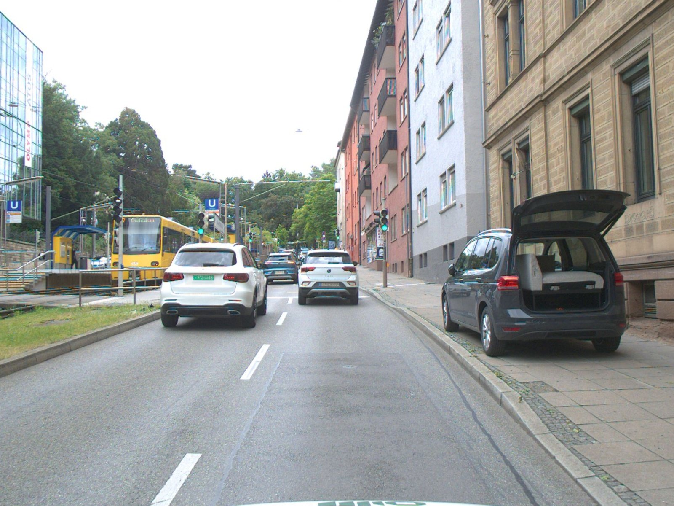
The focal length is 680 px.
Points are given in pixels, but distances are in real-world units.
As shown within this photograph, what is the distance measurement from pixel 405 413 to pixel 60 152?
66712mm

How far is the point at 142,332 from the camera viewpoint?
1289 cm

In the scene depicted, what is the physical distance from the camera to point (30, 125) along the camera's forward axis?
57.8m

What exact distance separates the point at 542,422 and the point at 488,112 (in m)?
14.4

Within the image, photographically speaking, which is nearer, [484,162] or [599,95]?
[599,95]

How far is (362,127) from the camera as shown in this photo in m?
55.8

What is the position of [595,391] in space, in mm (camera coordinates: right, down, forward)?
(2603, 1333, 6857)

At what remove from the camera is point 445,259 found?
25593 mm

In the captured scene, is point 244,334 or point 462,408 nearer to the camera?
point 462,408

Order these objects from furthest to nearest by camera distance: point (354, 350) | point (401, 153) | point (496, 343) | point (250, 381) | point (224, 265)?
1. point (401, 153)
2. point (224, 265)
3. point (354, 350)
4. point (496, 343)
5. point (250, 381)

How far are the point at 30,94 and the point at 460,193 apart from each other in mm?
47565

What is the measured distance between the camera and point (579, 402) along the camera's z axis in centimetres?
653

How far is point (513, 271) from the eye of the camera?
8.64m

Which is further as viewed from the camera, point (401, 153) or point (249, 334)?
point (401, 153)

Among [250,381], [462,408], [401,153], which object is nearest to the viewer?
[462,408]

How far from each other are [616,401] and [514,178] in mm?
10260

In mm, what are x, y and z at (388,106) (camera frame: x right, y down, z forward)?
(2948, -7928, 38670)

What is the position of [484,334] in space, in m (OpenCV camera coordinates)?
(2.07, 1.08, 9.54)

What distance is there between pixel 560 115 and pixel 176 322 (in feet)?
28.5

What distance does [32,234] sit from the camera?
198 feet

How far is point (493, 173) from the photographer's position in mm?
18904

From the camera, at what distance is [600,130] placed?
40.2ft

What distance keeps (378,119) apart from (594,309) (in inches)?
1497
